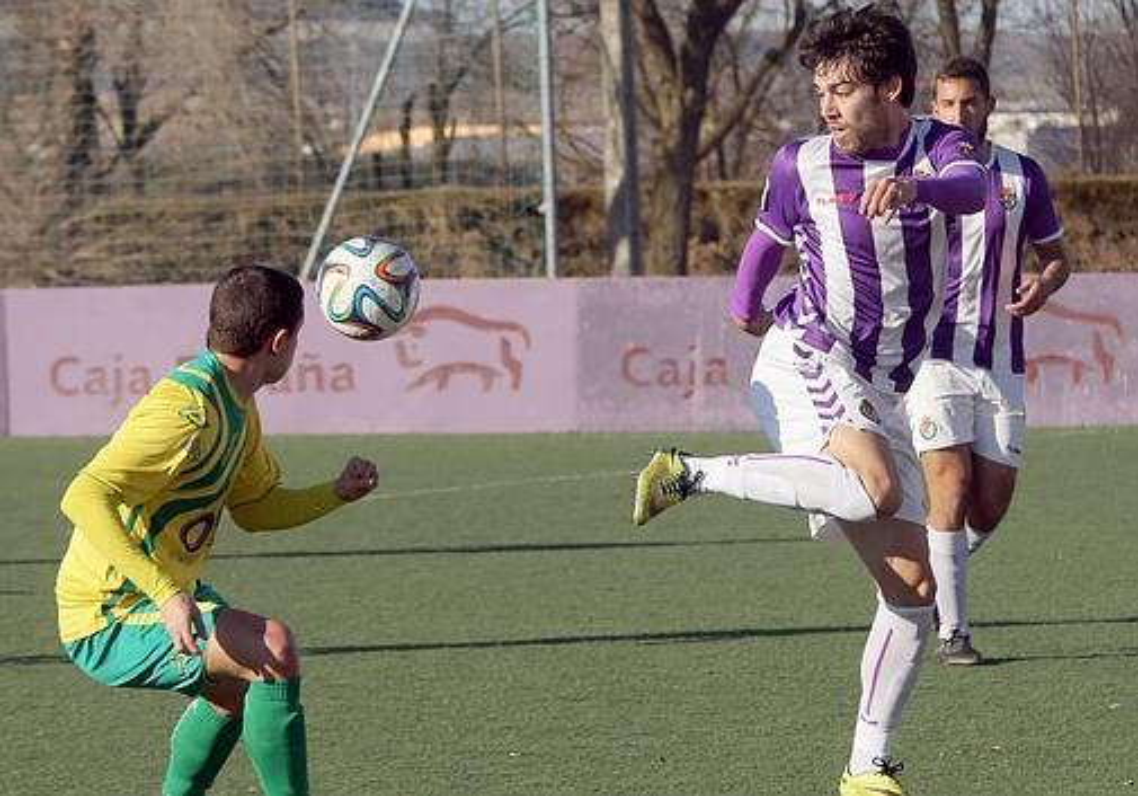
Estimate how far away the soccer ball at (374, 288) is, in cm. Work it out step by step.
Edge pixels: (368, 236), (368, 341)
True size ≈ 26.6 cm
Size in pixels = 341 - 236 = 105 px
Focal length ≈ 5360 px
Distance from the camera = focal length × true size / size in pixels = 5360 × 26.6 / 105 = 1357.9 cm
